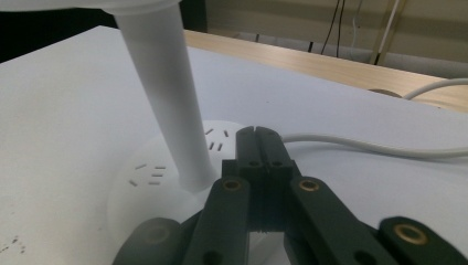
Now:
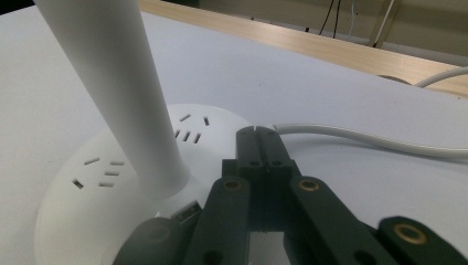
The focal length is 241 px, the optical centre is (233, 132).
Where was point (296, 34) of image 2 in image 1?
[299, 55]
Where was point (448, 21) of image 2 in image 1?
[449, 30]
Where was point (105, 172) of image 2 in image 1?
[152, 174]
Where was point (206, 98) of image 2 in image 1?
[223, 115]
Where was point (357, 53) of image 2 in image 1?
[353, 70]
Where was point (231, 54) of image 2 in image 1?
[241, 76]
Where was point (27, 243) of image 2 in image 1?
[92, 231]
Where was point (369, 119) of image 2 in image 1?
[361, 128]
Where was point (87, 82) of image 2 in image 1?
[157, 110]
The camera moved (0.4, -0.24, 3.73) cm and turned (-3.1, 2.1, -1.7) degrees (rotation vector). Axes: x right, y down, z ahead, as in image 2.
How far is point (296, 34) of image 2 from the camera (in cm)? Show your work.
Match in image 1: (299, 55)
Lens distortion: small
Corrected for the turn = (299, 55) rotated by (3.1, -2.1, 1.7) degrees = (293, 43)
Parallax in y = 43 - 34 = 9 px, too small to triangulate
Depth ≈ 33.4 cm
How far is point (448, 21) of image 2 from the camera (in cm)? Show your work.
Match in image 1: (449, 30)
Lens distortion: small
Corrected for the turn = (449, 30) rotated by (3.1, -2.1, 1.7) degrees = (441, 24)
Parallax in x = 441 - 448 = -7 px, too small to triangulate
Depth ≈ 98.5 cm
